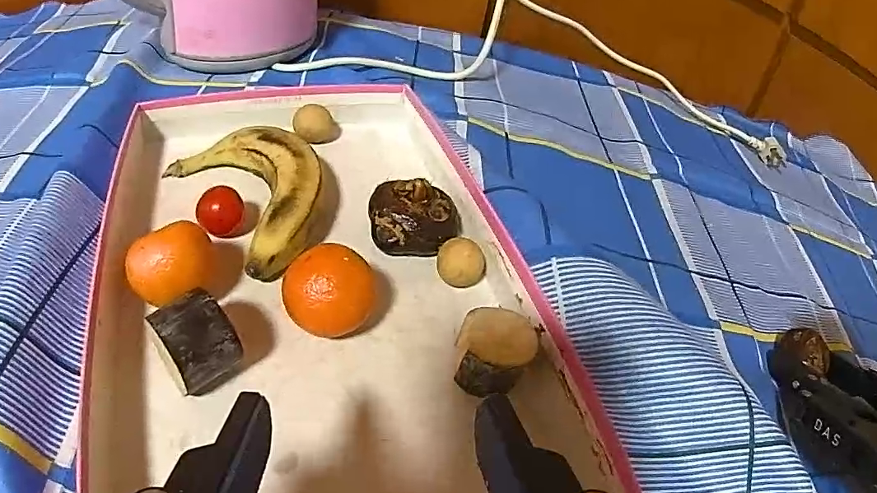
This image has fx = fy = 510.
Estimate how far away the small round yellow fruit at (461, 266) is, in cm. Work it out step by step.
Real span ~ 2.4 cm
Opposite edges: (461, 237), (461, 287)
Span in the image = 287 - 237 = 50 px
Distance from the camera = focal length * real span / span in the image = 510 * 2.4 / 50 = 24.5 cm
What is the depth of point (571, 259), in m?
0.247
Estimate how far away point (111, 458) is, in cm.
16.1
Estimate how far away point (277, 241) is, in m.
0.228
